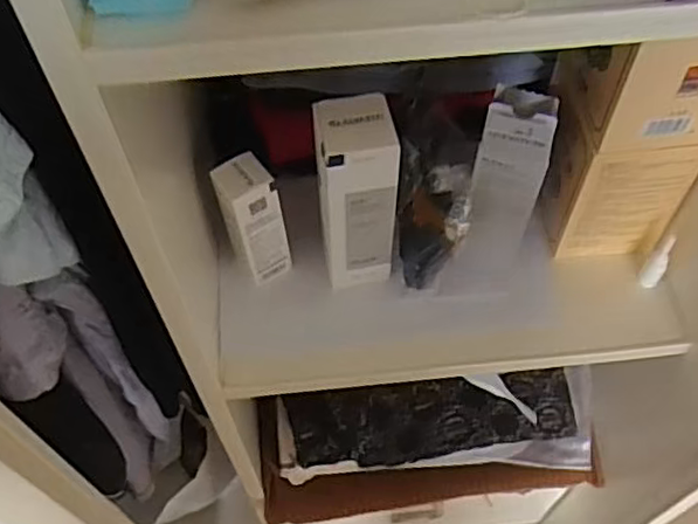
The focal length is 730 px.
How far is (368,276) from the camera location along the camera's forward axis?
2.086 feet

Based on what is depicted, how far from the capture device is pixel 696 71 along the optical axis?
481 mm

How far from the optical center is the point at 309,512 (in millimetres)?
883

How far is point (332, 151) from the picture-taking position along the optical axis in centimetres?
49.6

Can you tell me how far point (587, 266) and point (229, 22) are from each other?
0.446 metres

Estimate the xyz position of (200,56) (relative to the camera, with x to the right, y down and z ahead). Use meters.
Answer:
(-0.067, -0.093, 0.329)

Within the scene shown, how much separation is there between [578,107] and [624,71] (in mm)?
90

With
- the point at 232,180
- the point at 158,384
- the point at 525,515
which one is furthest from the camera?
the point at 525,515

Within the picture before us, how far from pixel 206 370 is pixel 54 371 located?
4.80 inches

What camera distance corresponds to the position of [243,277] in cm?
66.2

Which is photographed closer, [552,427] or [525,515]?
[552,427]

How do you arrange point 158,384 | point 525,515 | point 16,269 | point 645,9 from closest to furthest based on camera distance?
point 645,9 → point 16,269 → point 158,384 → point 525,515

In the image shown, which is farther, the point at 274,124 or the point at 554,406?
the point at 554,406

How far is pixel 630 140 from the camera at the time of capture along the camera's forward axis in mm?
531

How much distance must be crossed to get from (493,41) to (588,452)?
661 millimetres

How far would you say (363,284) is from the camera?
0.640 meters

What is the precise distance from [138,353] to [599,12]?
43.0 cm

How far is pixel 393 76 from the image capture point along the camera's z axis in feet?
2.210

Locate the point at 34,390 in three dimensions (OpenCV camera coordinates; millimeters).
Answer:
(-211, 86, 487)

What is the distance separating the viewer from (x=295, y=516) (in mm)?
880

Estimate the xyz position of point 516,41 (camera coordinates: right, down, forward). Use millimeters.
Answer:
(76, -100, 329)

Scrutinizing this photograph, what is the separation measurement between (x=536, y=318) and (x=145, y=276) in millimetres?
360

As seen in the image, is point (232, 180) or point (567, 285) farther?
point (567, 285)
